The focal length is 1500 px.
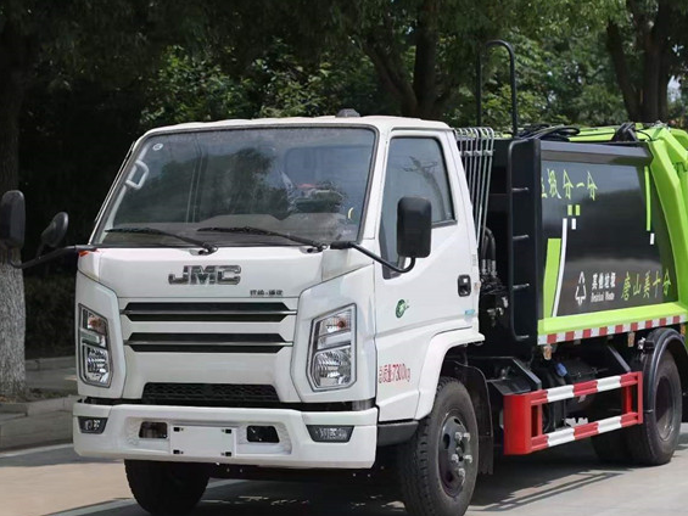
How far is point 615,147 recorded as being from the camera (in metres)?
11.7

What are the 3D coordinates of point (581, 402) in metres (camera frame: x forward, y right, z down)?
(11.17, 1.77, 1.08)

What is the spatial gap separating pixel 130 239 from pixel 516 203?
2.71 metres

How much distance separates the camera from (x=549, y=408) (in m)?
10.5

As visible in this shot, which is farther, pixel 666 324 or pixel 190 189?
pixel 666 324

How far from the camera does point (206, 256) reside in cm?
873

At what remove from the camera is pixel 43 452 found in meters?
13.3

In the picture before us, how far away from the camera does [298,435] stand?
8.39 meters

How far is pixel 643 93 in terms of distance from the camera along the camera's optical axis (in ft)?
88.0

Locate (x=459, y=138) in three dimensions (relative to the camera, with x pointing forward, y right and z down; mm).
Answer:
(10285, 792, -822)

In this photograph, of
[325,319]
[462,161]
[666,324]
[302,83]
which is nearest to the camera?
[325,319]

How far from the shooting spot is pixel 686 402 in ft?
41.5

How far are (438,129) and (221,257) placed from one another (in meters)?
1.87

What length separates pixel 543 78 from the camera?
32.7m

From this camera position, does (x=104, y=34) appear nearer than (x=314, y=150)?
No

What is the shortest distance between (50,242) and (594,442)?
5.02 m

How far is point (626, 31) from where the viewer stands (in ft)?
89.9

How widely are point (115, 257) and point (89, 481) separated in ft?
10.2

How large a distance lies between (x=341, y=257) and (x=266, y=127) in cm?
130

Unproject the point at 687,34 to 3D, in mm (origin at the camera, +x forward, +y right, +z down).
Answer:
(26578, 6096, -3968)

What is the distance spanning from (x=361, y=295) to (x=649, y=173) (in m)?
4.63

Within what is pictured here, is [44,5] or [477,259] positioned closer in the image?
[477,259]

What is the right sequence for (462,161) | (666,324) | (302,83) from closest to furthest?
(462,161) < (666,324) < (302,83)
